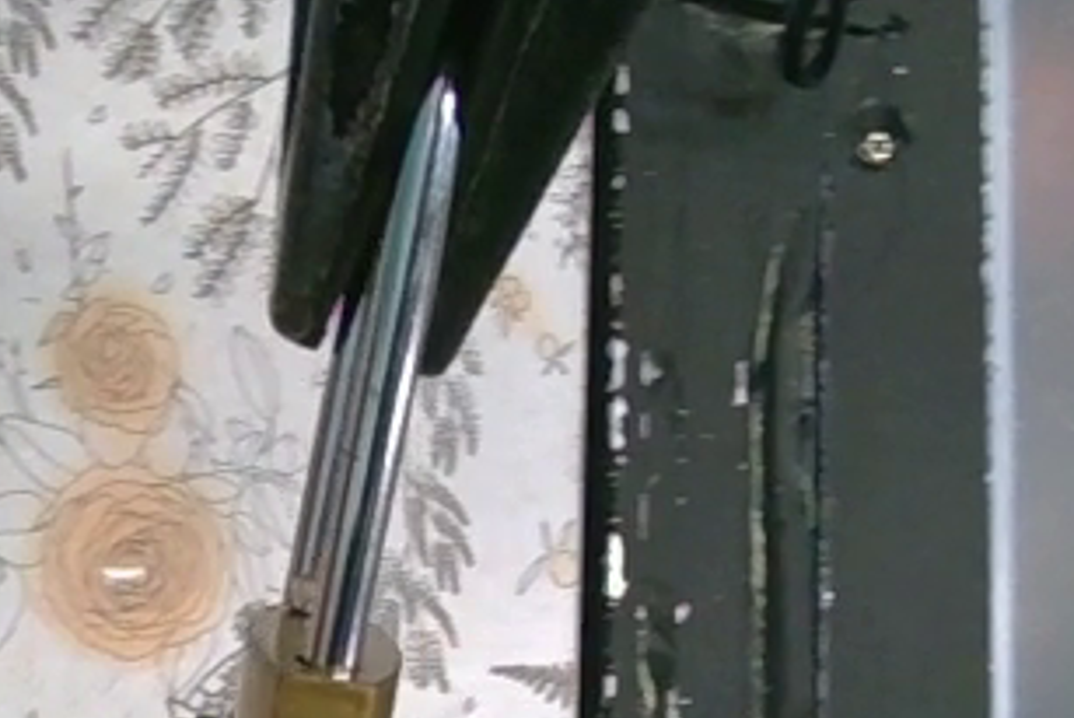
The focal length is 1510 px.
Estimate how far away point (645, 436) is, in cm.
36.3
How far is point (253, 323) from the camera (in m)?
0.33
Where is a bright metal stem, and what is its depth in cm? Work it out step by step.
Location: (365, 411)
Edges: (316, 663), (426, 99)
Span in the image = sqrt((426 - 316)^2 + (663 - 99)^2) = 575 px
Physical span ≈ 4.2 cm
Depth = focal length * physical span / span in the image = 1510 * 4.2 / 575 = 11.0 cm
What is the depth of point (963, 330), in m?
0.40
